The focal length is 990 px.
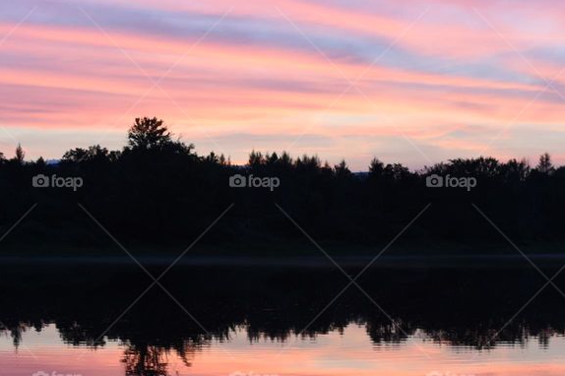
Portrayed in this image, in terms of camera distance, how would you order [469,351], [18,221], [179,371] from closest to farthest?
[179,371] → [469,351] → [18,221]

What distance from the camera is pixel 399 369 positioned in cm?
2079

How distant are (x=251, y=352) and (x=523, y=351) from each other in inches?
258

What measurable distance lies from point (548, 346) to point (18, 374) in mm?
13091

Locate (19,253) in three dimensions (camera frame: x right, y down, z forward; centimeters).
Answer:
(-1902, 473, 7061)

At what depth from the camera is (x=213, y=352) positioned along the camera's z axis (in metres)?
22.9

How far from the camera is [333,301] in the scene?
121 ft

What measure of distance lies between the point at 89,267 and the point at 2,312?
29.8 m

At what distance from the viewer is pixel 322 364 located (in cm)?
2137

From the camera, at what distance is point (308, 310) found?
3352cm

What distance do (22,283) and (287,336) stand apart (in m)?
21.6

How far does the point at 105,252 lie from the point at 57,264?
13.3 metres

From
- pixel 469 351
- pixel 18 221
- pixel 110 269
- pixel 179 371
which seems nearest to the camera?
pixel 179 371

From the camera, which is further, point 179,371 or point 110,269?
point 110,269

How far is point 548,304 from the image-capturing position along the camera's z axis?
122 ft

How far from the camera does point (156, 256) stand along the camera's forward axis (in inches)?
2989

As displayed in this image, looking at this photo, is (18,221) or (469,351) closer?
(469,351)

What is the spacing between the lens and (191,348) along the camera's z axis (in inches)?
921

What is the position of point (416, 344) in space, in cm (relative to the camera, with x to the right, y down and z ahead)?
(339, 395, 2513)

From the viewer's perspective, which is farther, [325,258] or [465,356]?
[325,258]

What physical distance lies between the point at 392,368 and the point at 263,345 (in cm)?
448

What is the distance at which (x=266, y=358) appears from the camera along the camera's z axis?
874 inches

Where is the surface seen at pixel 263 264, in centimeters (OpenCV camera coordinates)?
(-136, 540, 6988)
